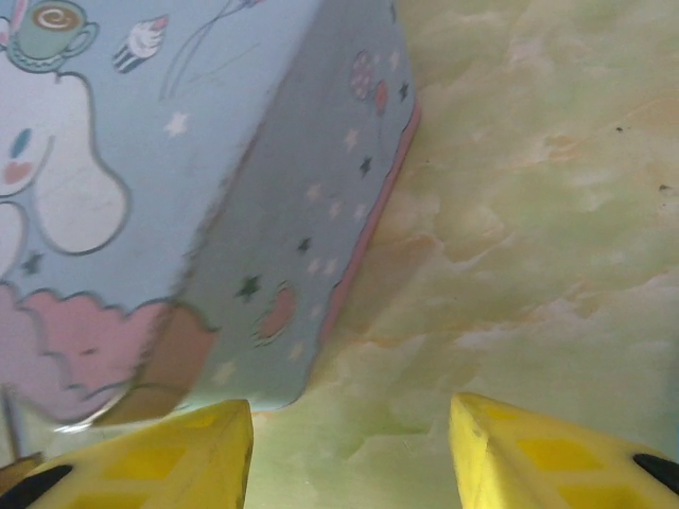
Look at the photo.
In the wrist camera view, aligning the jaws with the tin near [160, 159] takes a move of 3.8 cm left and 5.5 cm up.
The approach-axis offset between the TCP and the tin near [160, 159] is 1.4 cm.
